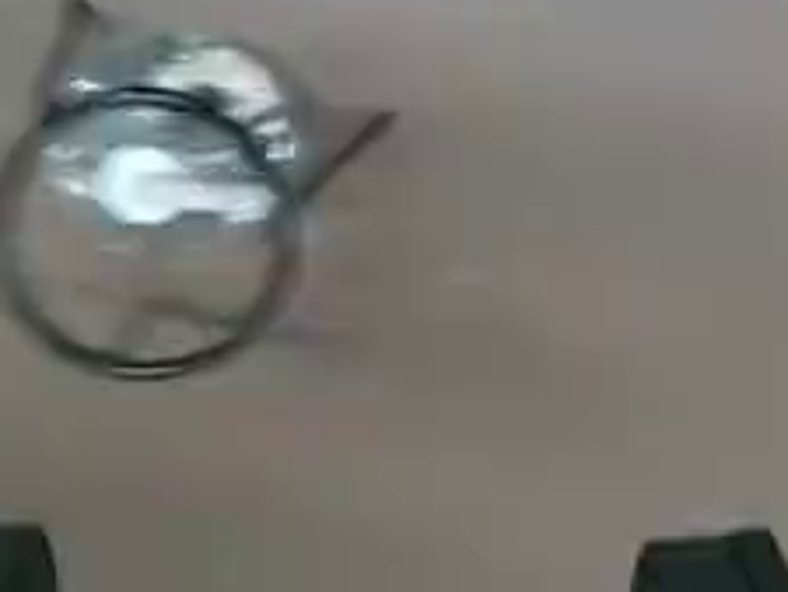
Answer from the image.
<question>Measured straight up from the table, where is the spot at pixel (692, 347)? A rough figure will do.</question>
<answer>About 0.00 m</answer>
